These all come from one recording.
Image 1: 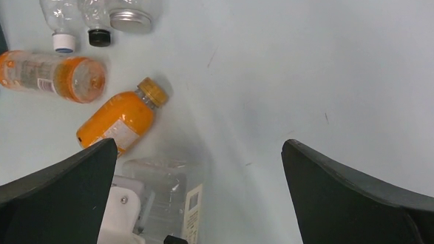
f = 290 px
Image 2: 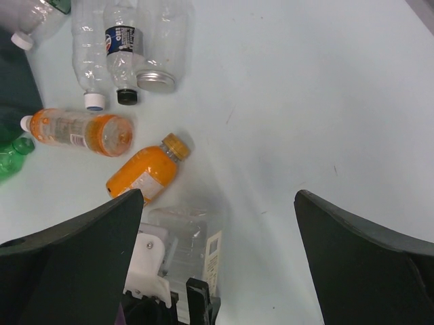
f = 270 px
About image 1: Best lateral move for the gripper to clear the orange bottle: right.
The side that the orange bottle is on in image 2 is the left.
